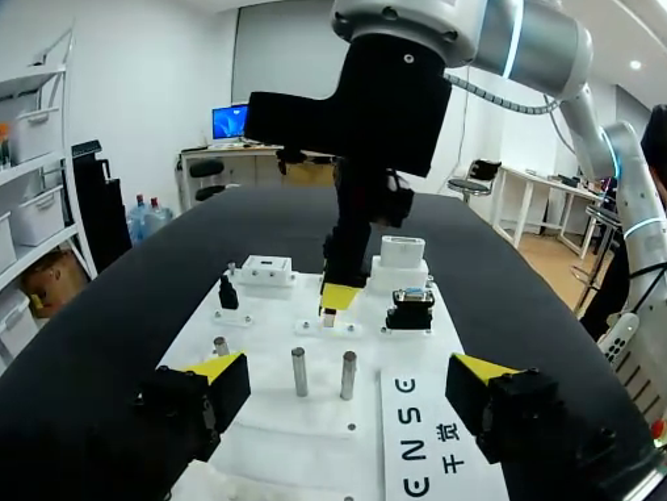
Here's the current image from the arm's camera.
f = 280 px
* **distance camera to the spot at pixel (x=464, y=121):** 248 centimeters
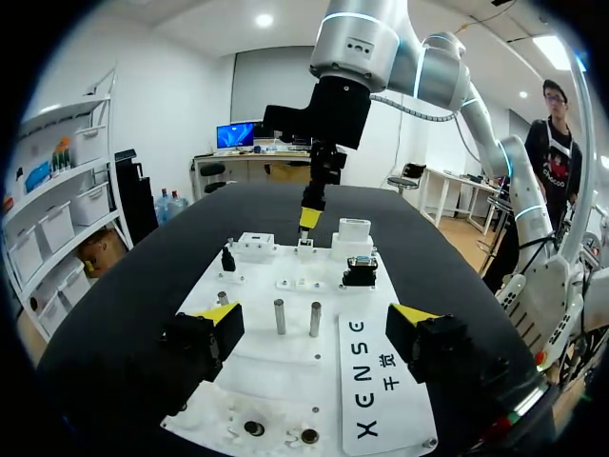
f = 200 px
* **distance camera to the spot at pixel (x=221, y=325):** 8 centimeters
